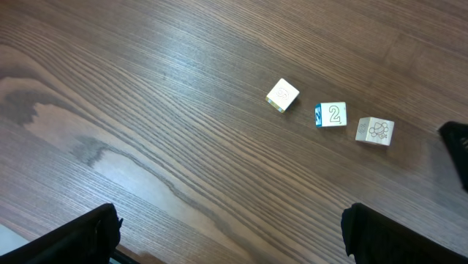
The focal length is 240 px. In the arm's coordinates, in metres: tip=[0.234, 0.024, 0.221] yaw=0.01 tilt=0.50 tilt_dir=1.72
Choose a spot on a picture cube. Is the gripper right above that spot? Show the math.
Picture cube: at (330, 111)
Going straight down, the gripper lands at: (246, 164)
Gap right in the picture ≈ 0.104 m
Gap up in the picture ≈ 0.070 m
Picture right, in the arm's axes = (cos(yaw), sin(yaw)) = (cos(0.01), sin(0.01)) = (1.000, 0.010)
Picture up, in the arm's axes = (-sin(yaw), cos(yaw)) = (-0.010, 1.000)
Move = gap right × picture right + gap up × picture up = 0.104 × (1.000, 0.010) + 0.070 × (-0.010, 1.000) = (0.103, 0.071) m
Target = tip + move = (0.234, 0.024) + (0.103, 0.071) = (0.337, 0.095) m
Length of the move = √(0.103² + 0.071²) = 0.125 m
Lined up (within 0.02 m)? 0.125 ≥ 0.02, so no
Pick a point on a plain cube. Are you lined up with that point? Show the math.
Plain cube: at (374, 133)
Going straight down, the gripper lands at: (246, 164)
Gap right in the picture ≈ 0.155 m
Gap up in the picture ≈ 0.042 m
Picture right, in the arm's axes = (cos(yaw), sin(yaw)) = (cos(0.01), sin(0.01)) = (1.000, 0.010)
Picture up, in the arm's axes = (-sin(yaw), cos(yaw)) = (-0.010, 1.000)
Move = gap right × picture right + gap up × picture up = 0.155 × (1.000, 0.010) + 0.042 × (-0.010, 1.000) = (0.155, 0.044) m
Target = tip + move = (0.234, 0.024) + (0.155, 0.044) = (0.389, 0.068) m
Length of the move = √(0.155² + 0.044²) = 0.161 m
Lined up (within 0.02 m)? 0.161 ≥ 0.02, so no
